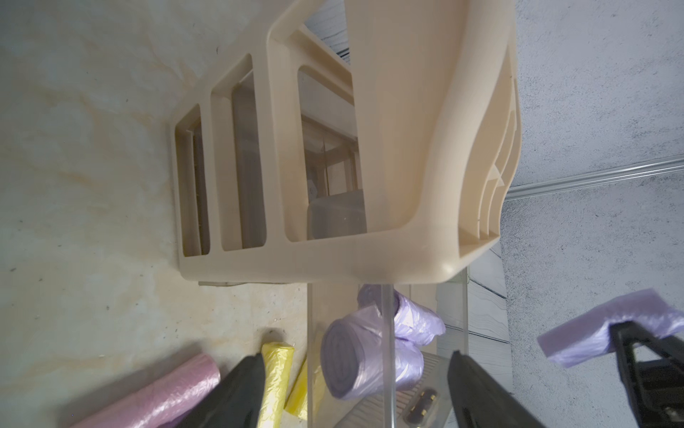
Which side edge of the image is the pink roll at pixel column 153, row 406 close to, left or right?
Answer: left
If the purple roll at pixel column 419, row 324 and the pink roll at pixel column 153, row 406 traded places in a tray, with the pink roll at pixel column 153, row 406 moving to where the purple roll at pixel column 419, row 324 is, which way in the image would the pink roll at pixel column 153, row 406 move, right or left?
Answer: right
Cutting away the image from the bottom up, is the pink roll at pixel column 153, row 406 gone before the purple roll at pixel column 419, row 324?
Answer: yes
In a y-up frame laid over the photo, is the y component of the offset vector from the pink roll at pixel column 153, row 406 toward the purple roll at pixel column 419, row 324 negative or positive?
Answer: positive
